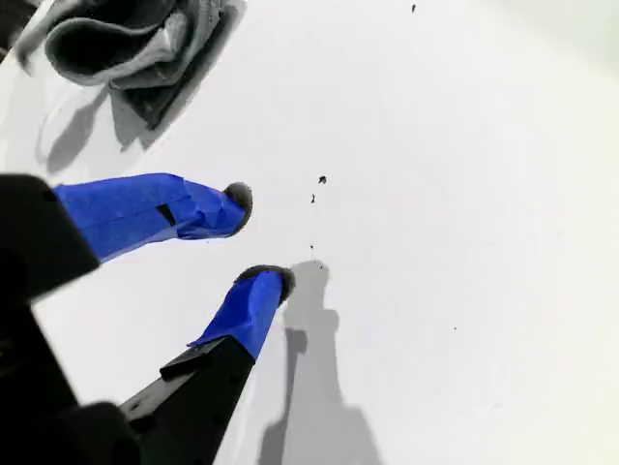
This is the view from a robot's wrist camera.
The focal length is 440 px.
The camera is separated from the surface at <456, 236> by fourteen centimetres.
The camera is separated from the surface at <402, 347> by fourteen centimetres.
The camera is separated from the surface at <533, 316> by twelve centimetres.
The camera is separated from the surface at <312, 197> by eighteen centimetres.
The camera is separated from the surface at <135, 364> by twenty-two centimetres.
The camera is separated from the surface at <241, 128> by twenty-three centimetres.
